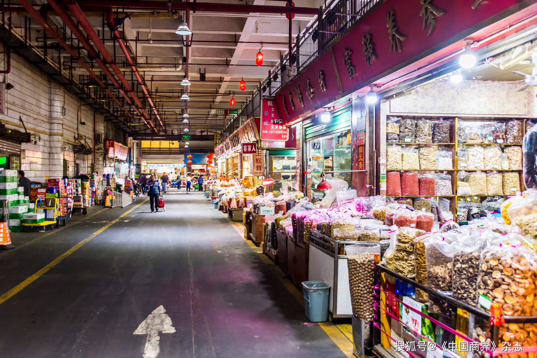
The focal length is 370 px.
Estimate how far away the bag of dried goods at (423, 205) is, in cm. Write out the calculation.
Endpoints: (412, 204), (430, 204)
True span: about 34.4 cm
Span in the image = 430 - 412 = 18 px
Depth = focal length * true span / span in the image = 370 * 34.4 / 18 = 707.1 cm
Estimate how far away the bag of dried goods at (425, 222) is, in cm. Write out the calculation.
Endpoints: (426, 211), (426, 232)
True span: about 25.0 cm
Span in the image = 232 - 211 = 21 px
Depth = focal length * true span / span in the image = 370 * 25.0 / 21 = 440.5 cm
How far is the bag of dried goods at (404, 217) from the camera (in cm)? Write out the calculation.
Endpoints: (392, 217), (416, 217)
True span: about 29.3 cm
Span in the image = 416 - 392 = 24 px
Depth = focal length * true span / span in the image = 370 * 29.3 / 24 = 451.7 cm
